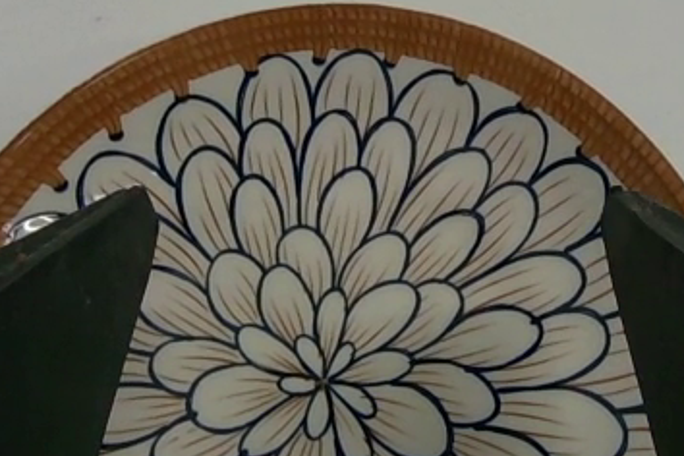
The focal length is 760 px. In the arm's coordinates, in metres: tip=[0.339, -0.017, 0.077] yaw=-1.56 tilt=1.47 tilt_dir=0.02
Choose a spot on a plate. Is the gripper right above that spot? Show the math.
Plate: at (381, 383)
Where the gripper would land: (388, 323)
Offset right in the image ≈ -0.001 m
Offset up in the image ≈ -0.015 m
Image right, in the arm's axes = (cos(yaw), sin(yaw)) = (cos(-1.56), sin(-1.56)) = (0.011, -1.000)
Image up, in the arm's axes = (-sin(yaw), cos(yaw)) = (1.000, 0.011)
Move = offset right · image right + offset up · image up = -0.001 · (0.011, -1.000) + (-0.015) · (1.000, 0.011) = (-0.015, 0.001) m
Goal = tip + move = (0.339, -0.017) + (-0.015, 0.001) = (0.324, -0.016) m
Distance to move = √((-0.015)² + 0.001²) = 0.015 m
Lined up (within 0.02 m)? 0.015 < 0.02, so yes
